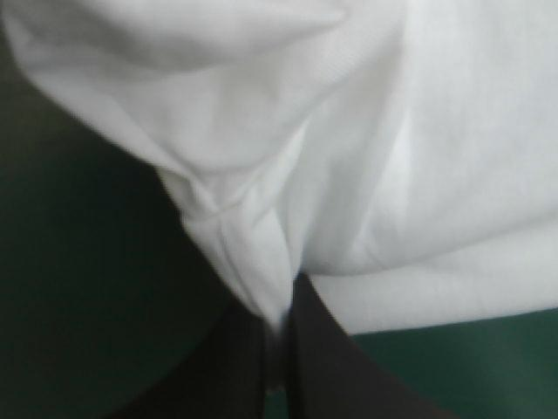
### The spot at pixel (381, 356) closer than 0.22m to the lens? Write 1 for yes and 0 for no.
1

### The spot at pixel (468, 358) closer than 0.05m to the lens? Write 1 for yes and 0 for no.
0

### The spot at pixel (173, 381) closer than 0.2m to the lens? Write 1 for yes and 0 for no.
1

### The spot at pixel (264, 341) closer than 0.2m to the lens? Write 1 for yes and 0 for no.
1

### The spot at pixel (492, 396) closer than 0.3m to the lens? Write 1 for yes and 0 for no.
1

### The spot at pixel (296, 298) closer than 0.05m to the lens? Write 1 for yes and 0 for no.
0

